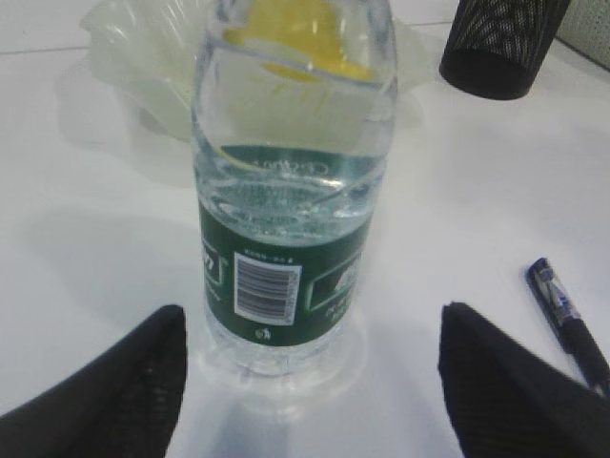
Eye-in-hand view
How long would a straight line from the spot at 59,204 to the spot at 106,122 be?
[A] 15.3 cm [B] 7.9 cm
B
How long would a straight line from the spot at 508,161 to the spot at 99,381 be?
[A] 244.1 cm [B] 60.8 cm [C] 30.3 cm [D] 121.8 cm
C
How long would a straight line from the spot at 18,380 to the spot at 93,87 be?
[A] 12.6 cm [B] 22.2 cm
B
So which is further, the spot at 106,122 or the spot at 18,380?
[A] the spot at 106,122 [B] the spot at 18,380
A
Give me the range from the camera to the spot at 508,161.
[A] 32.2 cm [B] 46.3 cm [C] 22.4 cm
A
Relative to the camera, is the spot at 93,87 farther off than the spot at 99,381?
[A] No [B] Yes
B
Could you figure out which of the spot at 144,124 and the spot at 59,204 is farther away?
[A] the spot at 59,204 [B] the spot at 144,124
B
